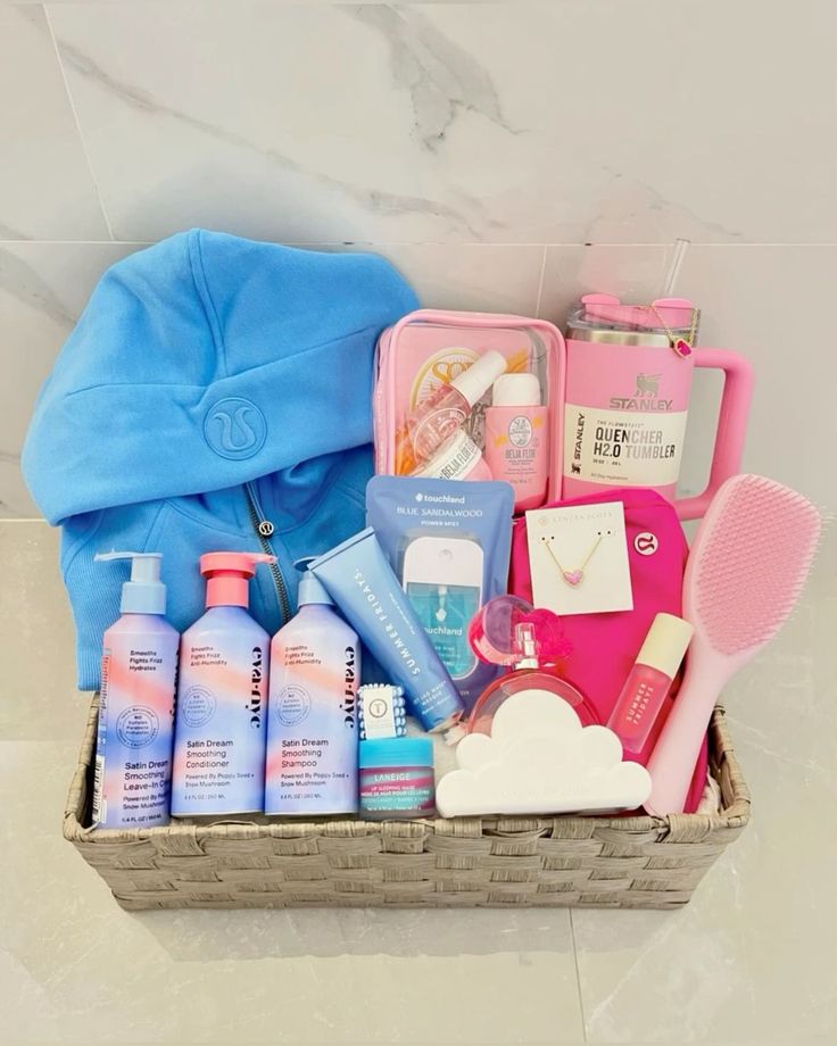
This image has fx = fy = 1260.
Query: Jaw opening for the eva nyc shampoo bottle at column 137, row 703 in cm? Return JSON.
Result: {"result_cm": 4.3}
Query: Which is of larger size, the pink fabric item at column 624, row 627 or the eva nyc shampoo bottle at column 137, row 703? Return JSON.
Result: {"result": "pink fabric item"}
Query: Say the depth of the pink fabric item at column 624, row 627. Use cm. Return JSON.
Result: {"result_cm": 81.2}
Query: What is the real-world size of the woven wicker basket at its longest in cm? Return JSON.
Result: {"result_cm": 39.2}
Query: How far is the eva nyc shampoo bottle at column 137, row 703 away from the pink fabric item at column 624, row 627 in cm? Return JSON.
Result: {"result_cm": 31.0}
